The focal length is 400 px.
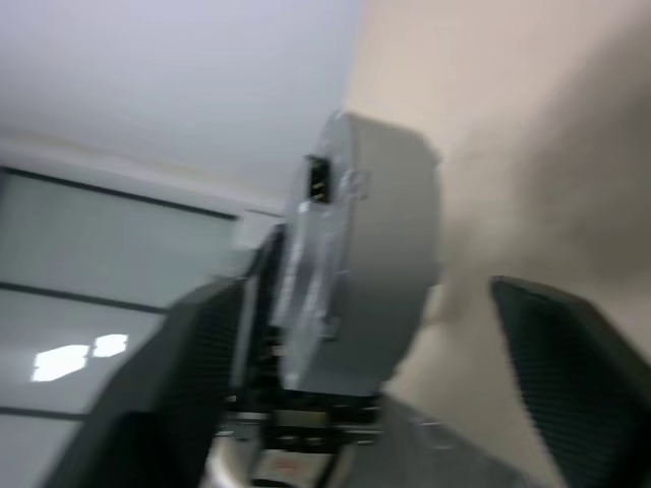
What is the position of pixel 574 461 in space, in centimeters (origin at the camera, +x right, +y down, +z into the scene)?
(4.5, 3.9, 7.1)

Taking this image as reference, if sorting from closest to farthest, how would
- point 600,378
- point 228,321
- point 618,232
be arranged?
point 600,378
point 228,321
point 618,232

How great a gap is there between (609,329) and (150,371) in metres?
0.078

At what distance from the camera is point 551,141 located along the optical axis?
7.58 inches

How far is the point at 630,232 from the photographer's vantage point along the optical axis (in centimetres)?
14.6

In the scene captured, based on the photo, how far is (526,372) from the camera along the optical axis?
0.086 m

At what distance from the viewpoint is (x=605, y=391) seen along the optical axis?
0.065m

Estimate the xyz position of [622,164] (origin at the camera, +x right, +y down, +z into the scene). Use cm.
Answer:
(11.7, -3.1, 15.3)

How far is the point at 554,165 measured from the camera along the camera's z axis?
18.8 centimetres

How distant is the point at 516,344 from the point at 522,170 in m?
0.147

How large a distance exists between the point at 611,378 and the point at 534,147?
0.168 meters

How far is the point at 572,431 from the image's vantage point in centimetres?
7.2

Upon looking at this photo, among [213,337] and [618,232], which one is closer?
[213,337]

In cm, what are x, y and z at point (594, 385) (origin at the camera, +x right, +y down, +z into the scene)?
(4.7, 2.4, 6.7)

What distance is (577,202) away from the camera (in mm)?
172

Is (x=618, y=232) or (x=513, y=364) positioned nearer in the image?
(x=513, y=364)

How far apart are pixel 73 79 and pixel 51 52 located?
0.100 m

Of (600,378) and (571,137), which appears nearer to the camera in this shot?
(600,378)

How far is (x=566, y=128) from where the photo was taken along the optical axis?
18.4 cm

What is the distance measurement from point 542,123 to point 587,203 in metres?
0.055

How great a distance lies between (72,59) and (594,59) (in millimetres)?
1381

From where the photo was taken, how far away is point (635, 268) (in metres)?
0.142

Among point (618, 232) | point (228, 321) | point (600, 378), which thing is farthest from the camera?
point (618, 232)
